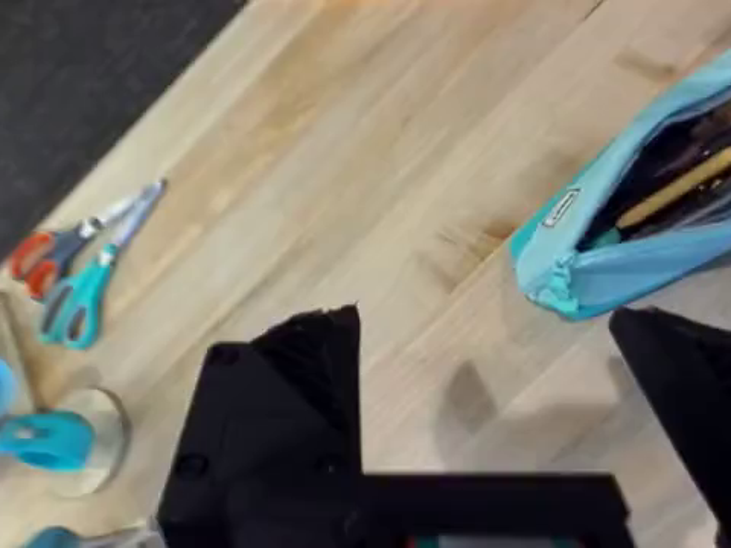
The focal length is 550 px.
Query: depth of the surface at (102, 60)
Give it in m. Roughly is fine. Just the number.
Result: 2.09
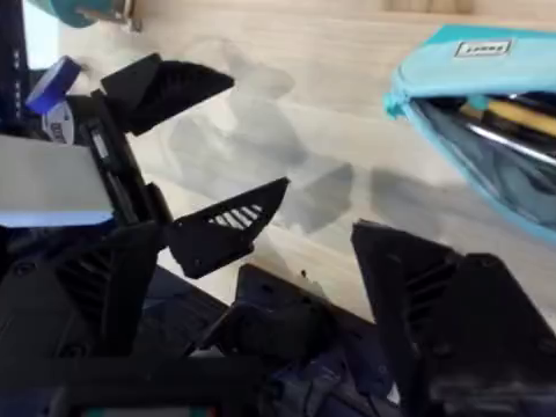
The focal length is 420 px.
Query: depth of the surface at (330, 165)
Give it in m. Roughly is fine. Just the number.
Result: 0.43
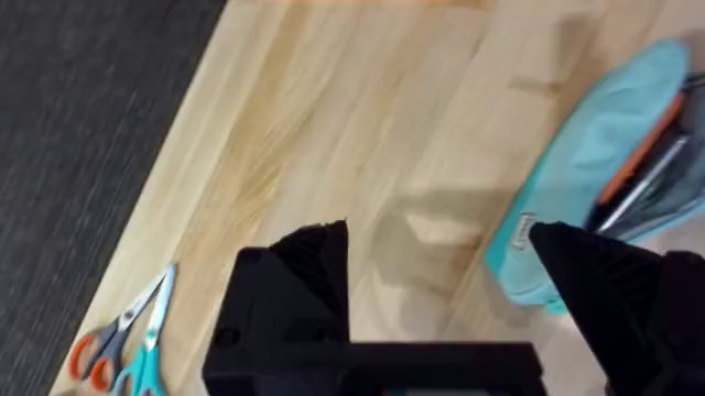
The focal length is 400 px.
Query: depth of the surface at (245, 81)
Give it in m. Roughly is fine. Just the number.
Result: 0.50
